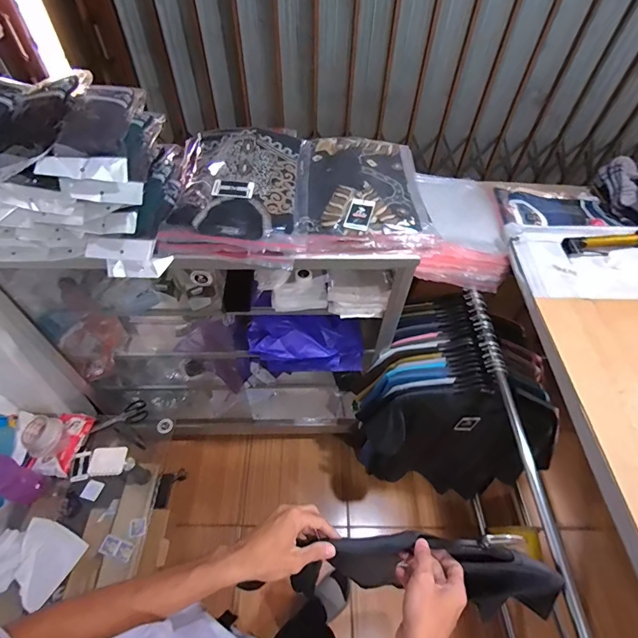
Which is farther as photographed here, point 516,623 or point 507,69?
point 507,69

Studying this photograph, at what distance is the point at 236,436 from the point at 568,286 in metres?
1.27

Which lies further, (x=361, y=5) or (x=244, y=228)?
(x=361, y=5)

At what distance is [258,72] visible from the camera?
5.788 feet

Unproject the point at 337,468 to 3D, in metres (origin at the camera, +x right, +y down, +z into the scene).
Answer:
(0.074, 0.611, 1.556)

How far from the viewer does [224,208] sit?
778 millimetres

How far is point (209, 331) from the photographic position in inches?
53.27

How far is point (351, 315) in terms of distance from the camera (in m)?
0.97

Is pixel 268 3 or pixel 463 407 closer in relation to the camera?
pixel 463 407

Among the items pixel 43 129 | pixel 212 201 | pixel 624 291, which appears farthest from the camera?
pixel 624 291

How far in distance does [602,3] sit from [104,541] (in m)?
2.61

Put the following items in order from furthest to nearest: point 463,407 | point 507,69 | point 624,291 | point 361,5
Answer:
point 507,69, point 361,5, point 463,407, point 624,291

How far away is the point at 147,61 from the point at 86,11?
0.27 m

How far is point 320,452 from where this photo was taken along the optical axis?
5.205 ft

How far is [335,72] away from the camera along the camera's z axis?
1.70 metres

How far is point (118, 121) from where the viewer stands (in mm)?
692

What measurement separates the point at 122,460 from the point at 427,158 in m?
1.91

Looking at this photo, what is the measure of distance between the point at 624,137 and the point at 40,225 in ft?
7.95

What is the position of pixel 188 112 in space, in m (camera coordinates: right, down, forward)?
(-0.656, -1.036, 1.906)

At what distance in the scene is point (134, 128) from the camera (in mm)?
736

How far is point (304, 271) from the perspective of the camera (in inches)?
42.48

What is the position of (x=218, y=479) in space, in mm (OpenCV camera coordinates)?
(-408, 654, 1548)

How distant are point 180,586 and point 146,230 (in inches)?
25.03
